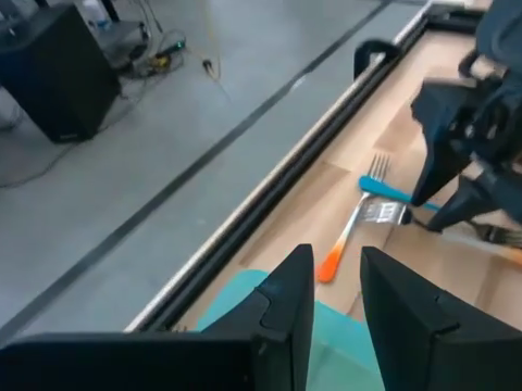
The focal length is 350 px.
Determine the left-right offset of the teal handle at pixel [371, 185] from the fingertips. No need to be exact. 7 centimetres right
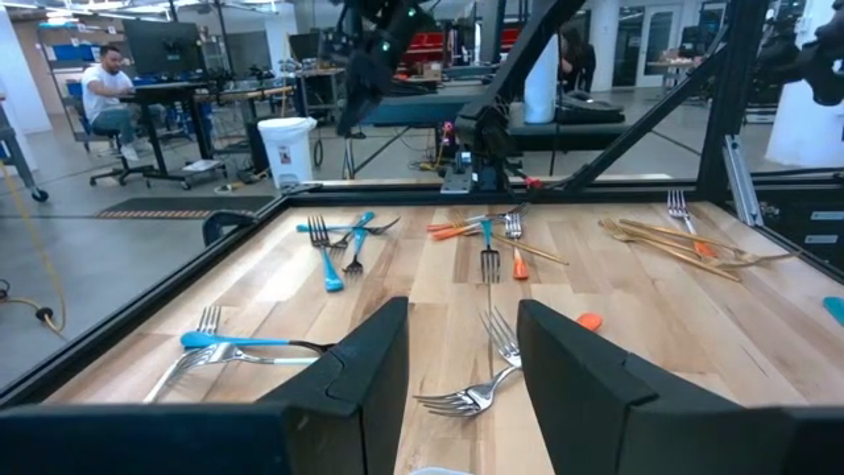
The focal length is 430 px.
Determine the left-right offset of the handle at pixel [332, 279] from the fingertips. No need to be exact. 12 centimetres left
